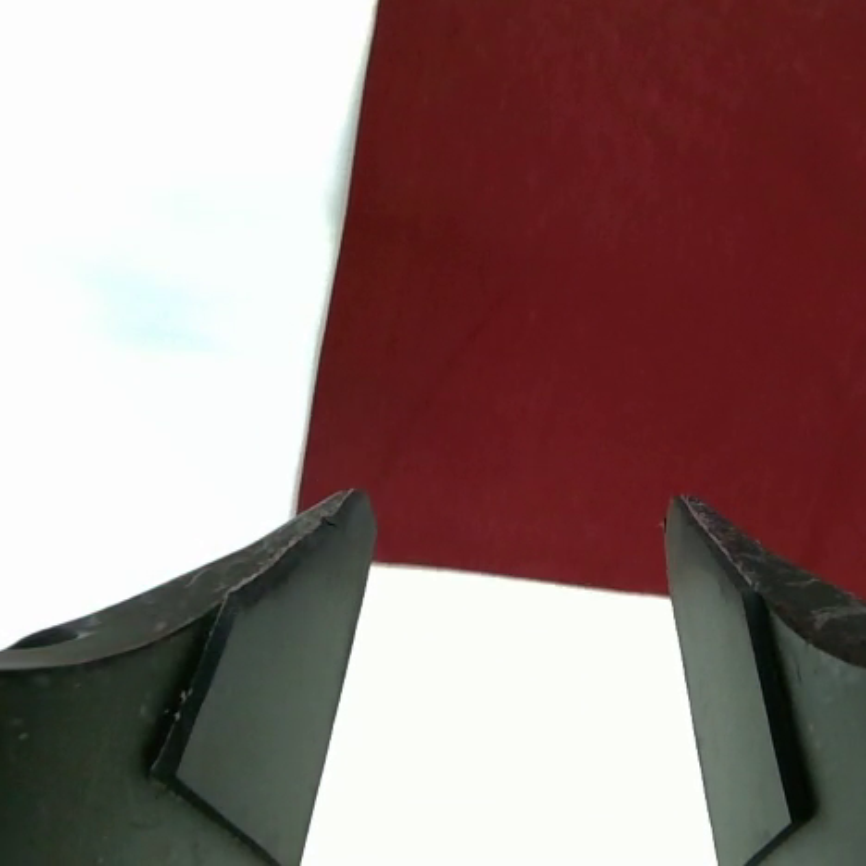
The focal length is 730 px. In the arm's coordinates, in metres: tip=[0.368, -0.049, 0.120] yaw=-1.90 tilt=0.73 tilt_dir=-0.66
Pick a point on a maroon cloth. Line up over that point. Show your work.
Maroon cloth: at (783, 250)
Where the gripper would land: (444, 421)
Error right in the picture ≈ 0.122 m
Error up in the picture ≈ 0.058 m
Picture right, in the arm's axes = (cos(yaw), sin(yaw)) = (cos(-1.90), sin(-1.90)) = (-0.323, -0.946)
Picture up, in the arm's axes = (-sin(yaw), cos(yaw)) = (0.946, -0.323)
Move = error right · picture right + error up · picture up = 0.122 · (-0.323, -0.946) + 0.058 · (0.946, -0.323) = (0.015, -0.134) m
New position = tip + move = (0.368, -0.049) + (0.015, -0.134) = (0.383, -0.183) m
Length of the move = √(0.015² + (-0.134)²) = 0.135 m
Lined up before moving (within 0.02 m)? 0.135 ≥ 0.02, so no
